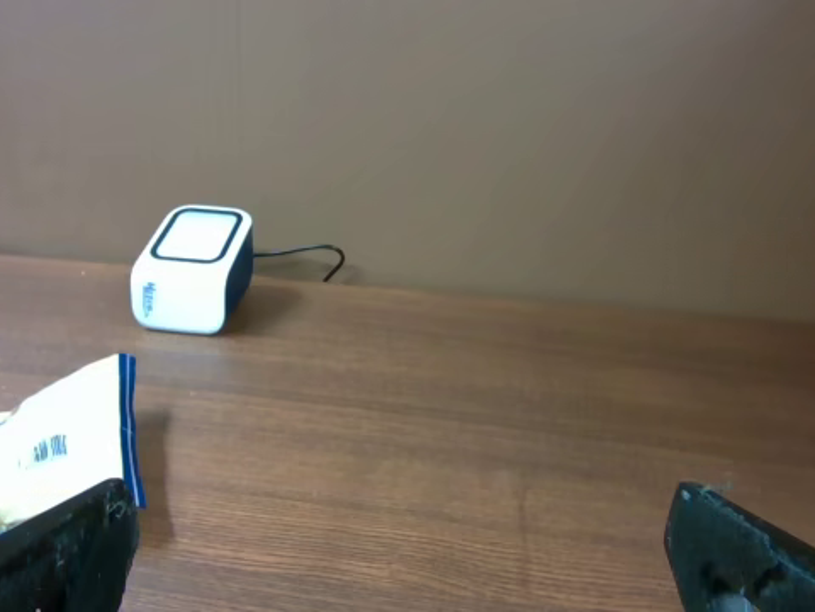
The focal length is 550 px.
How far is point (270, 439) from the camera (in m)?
0.39
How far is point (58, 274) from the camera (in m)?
0.61
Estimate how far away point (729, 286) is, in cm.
60.7
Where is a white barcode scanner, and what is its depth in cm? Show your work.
Position in the image: (191, 279)
Edges: (136, 262), (250, 275)
Size in the image = sqrt((250 - 136)**2 + (275 - 262)**2) = 115 px
Actual size ~ 10.3 cm
Depth = focal length * actual size / size in the image = 550 * 10.3 / 115 = 49.3 cm
